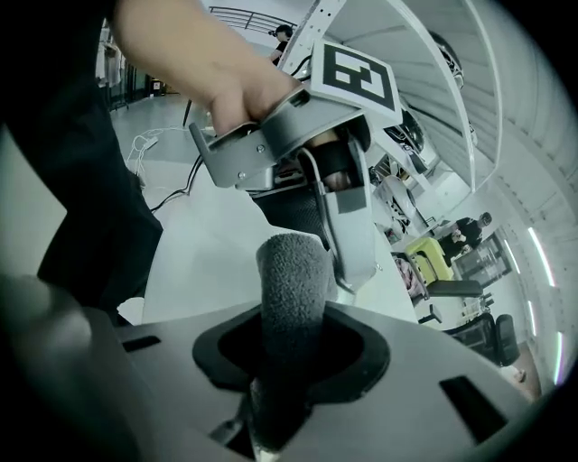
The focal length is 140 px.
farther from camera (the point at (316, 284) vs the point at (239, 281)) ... The point at (239, 281).
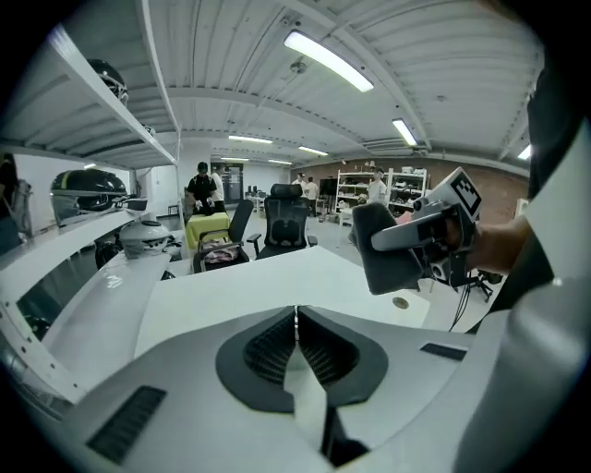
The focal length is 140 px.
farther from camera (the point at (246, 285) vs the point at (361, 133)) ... The point at (361, 133).
